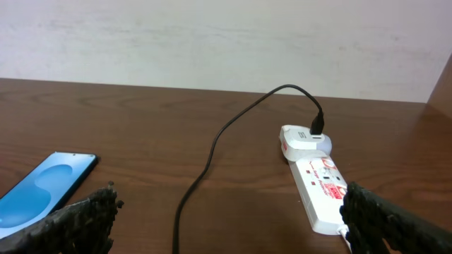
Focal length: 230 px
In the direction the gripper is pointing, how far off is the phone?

about 14.5cm

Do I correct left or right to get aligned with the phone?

left

